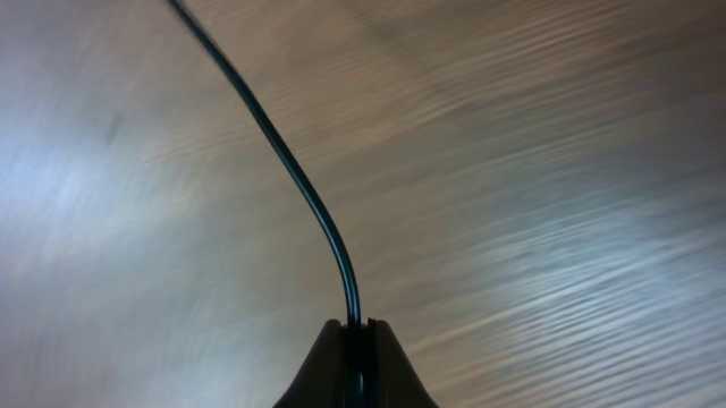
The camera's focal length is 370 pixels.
Where along the depth axis is the spot at (x=103, y=194), counting from the camera? (in centimetres) Just the number. -> 18.7
Where along the depth axis is the spot at (x=604, y=277), counting from the camera? (in centimetres) Just the number. -> 21.9
Where along the depth axis is the spot at (x=574, y=383), counting from the camera? (in centimetres) Just the number. -> 23.5
Where along the depth axis is the spot at (x=598, y=209), counting from the camera? (in centimetres) Just the number. -> 20.8
Where along the depth axis is the spot at (x=420, y=257), counting from the camera? (in centimetres) Just the number. -> 20.7
Where along the depth axis is the spot at (x=371, y=248), counting from the camera? (in centimetres) Just the number. -> 20.4
depth from camera for the spot at (x=61, y=244)
(in centimetres) Just the number. -> 19.1
